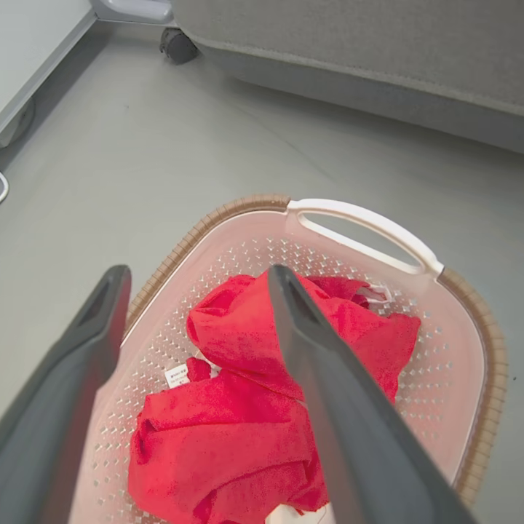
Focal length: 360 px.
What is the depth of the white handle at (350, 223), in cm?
24.6
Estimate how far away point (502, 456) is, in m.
0.304
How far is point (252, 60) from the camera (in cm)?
43.2
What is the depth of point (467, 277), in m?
0.372
